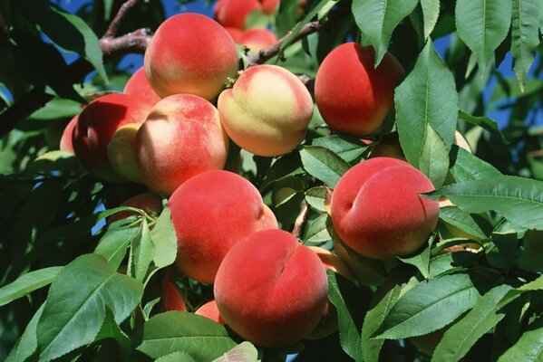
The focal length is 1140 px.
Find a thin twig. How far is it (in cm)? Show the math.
Location: (300, 221)
Edge pixels: (295, 237), (305, 201)
Apparent size = sqrt((305 - 295)^2 + (237 - 201)^2) = 37 px
True size: about 2.6 cm
Depth = focal length * true size / apparent size = 1140 * 2.6 / 37 = 80.1 cm
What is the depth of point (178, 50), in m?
0.85
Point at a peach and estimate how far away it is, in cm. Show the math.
Location: (271, 289)
Edge pixels: (252, 233), (290, 343)
Apparent size = sqrt((290 - 252)^2 + (343 - 233)^2) = 116 px
True size: about 7.2 cm
Depth = focal length * true size / apparent size = 1140 * 7.2 / 116 = 70.8 cm
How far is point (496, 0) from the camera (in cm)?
77.2
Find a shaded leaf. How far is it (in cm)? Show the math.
Location: (323, 164)
Edge pixels: (300, 150), (341, 176)
Apparent size = sqrt((341 - 300)^2 + (176 - 150)^2) = 49 px
True size: about 3.3 cm
Depth = focal length * true size / apparent size = 1140 * 3.3 / 49 = 76.8 cm
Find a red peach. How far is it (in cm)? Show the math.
Location: (215, 220)
Edge pixels: (180, 270), (244, 178)
Apparent size = sqrt((244 - 180)^2 + (270 - 178)^2) = 112 px
True size: about 7.4 cm
Depth = focal length * true size / apparent size = 1140 * 7.4 / 112 = 75.3 cm
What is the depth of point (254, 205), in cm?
76.9
